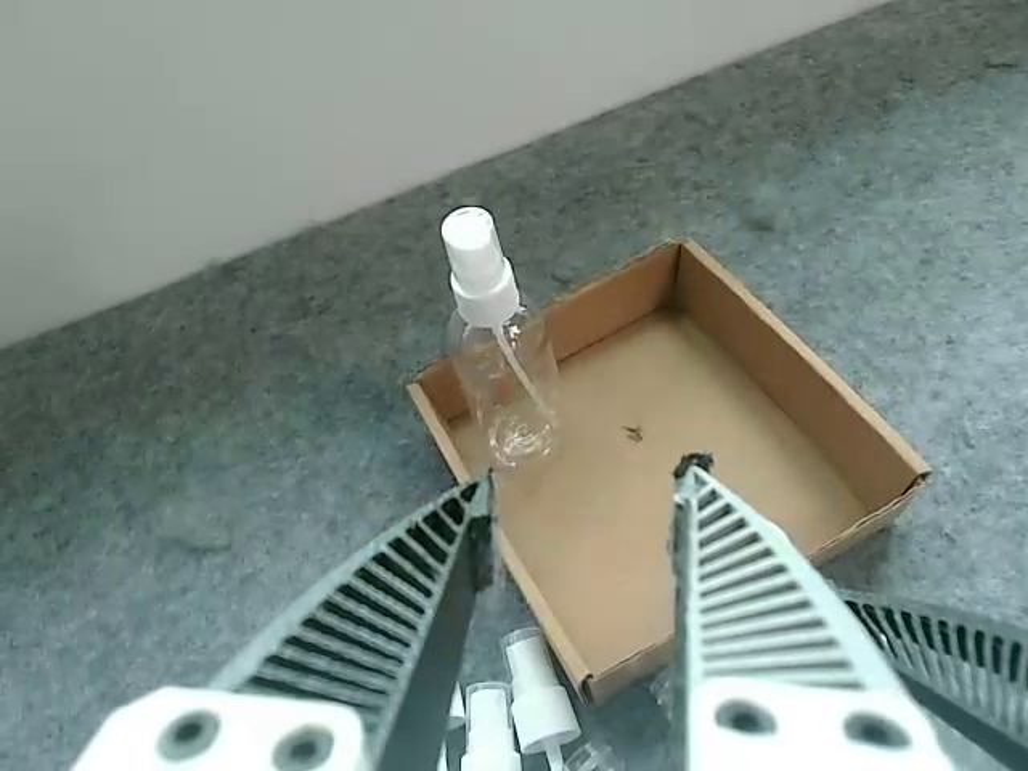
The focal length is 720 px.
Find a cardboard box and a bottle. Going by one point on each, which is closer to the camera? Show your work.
Cardboard box: pixel (677, 362), depth ≈ 36.1 cm
Bottle: pixel (498, 341), depth ≈ 26.9 cm
Depths: 26.9 < 36.1
Closer: bottle
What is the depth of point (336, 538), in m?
0.336
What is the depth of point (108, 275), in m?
0.436
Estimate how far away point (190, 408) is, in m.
0.393
